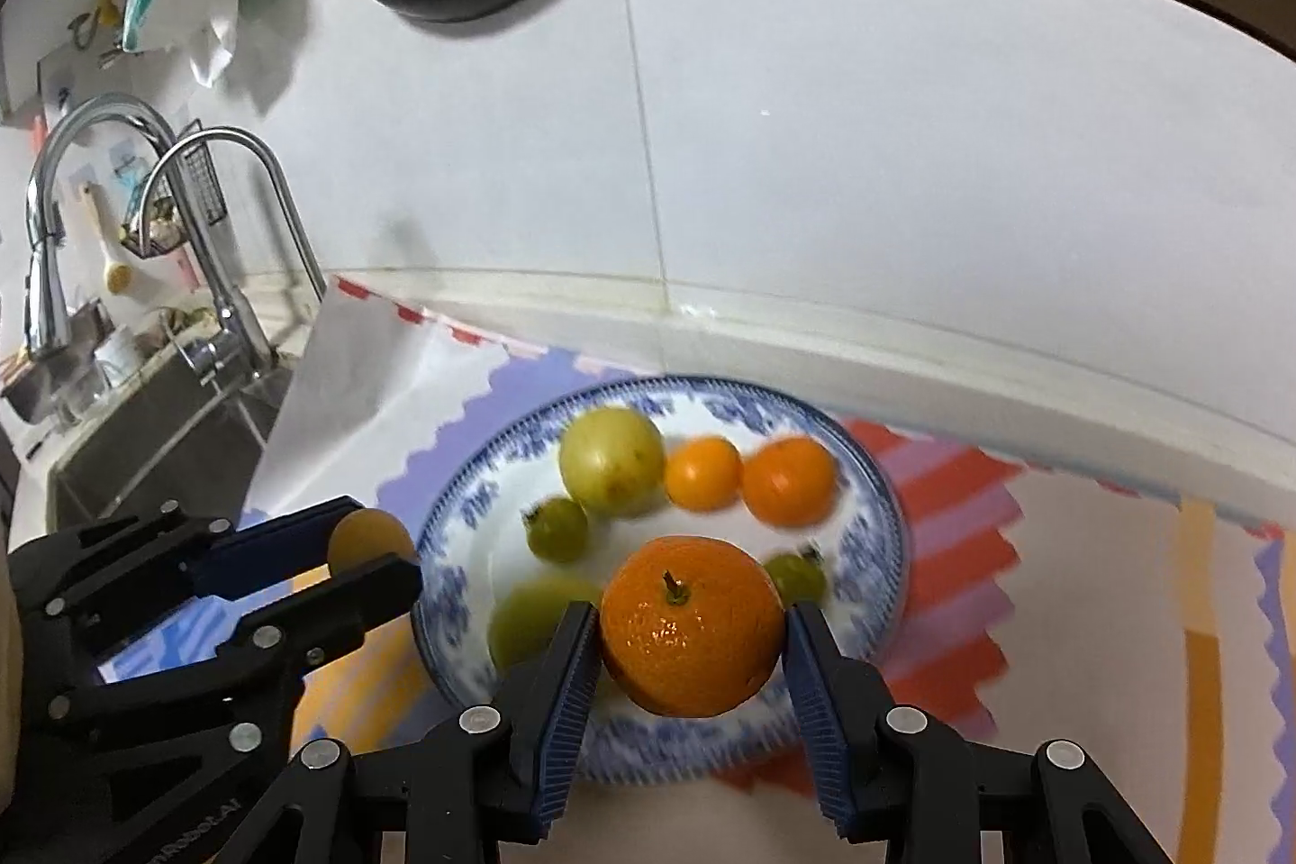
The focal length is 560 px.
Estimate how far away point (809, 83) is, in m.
0.195
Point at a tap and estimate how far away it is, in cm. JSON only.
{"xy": [240, 326], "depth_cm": 43.6}
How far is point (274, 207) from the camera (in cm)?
43.1
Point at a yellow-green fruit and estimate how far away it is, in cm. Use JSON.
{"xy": [611, 452], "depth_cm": 23.2}
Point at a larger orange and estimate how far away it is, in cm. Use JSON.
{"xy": [691, 615], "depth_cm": 10.5}
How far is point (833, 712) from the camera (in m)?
0.080
